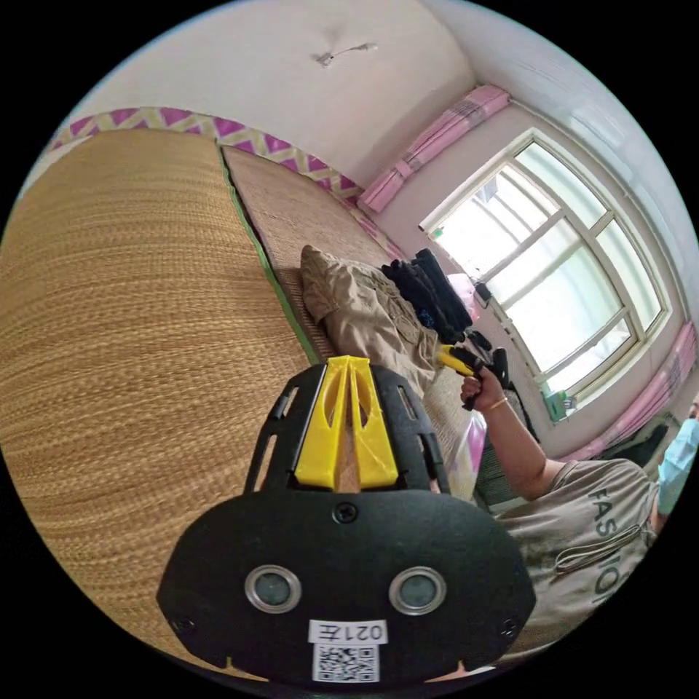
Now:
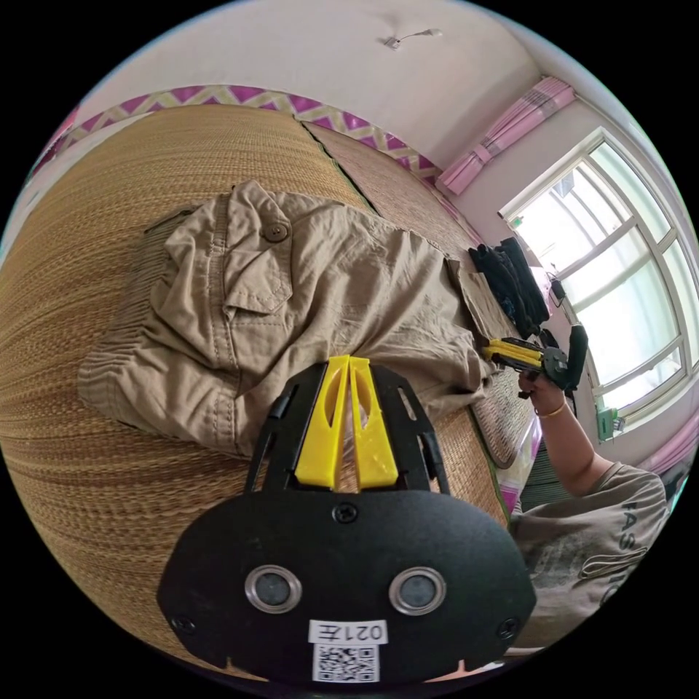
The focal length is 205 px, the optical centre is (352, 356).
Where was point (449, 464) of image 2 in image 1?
hidden
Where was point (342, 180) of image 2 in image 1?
[232, 210]
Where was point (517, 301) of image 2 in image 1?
[435, 312]
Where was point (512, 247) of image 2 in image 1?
[427, 259]
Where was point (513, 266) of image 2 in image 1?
[428, 278]
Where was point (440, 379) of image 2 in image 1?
hidden
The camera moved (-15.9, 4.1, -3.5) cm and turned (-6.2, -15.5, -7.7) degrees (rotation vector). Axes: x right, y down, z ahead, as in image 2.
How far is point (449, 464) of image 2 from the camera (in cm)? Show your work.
In image 1: hidden, so can't triangulate
Depth: about 35.9 cm
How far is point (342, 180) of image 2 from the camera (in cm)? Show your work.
In image 1: (232, 210)
Lens distortion: too large to triangulate
Depth: about 59.5 cm
